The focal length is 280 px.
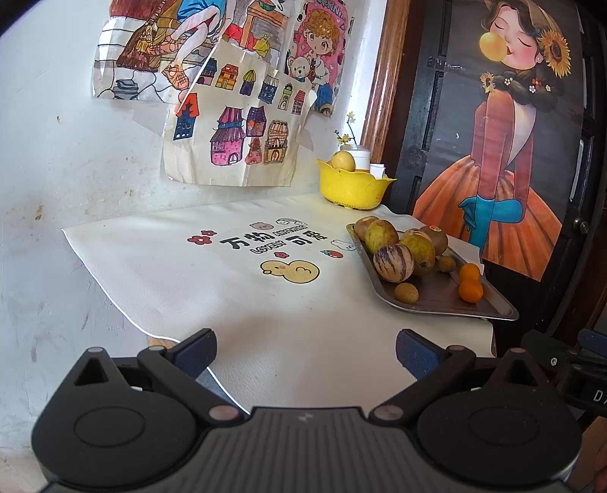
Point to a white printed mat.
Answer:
(228,284)

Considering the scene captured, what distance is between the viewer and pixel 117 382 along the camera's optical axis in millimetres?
63

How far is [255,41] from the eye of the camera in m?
0.40

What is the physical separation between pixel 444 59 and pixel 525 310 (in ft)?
3.36

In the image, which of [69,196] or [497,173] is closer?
[69,196]

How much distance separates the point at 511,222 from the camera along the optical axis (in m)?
0.82

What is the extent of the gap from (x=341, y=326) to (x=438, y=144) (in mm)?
913

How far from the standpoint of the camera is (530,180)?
74.0 centimetres

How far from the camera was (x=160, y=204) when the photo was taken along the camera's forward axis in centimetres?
41.1

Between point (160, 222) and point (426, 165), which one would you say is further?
point (426, 165)

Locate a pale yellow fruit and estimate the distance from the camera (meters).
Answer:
(343, 161), 0.630 meters

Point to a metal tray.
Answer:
(489, 309)

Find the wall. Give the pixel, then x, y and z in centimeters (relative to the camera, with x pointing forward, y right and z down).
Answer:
[142,148], at (34.1, -24.2, -16.9)

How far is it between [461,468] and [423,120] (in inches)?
42.27

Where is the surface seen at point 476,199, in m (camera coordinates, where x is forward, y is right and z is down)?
(0.862, 0.618, -0.227)

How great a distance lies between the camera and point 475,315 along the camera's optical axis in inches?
10.66

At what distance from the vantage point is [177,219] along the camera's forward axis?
1.272 ft

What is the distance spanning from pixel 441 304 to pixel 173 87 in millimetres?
483

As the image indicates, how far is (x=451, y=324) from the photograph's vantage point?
10.52 inches

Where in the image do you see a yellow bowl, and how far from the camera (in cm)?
[351,188], 66.1 cm

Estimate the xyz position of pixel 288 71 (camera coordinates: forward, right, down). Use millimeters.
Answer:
(516, -38, -420)

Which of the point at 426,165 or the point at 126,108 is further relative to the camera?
the point at 426,165

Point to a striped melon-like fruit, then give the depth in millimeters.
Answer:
(393,262), 315 millimeters
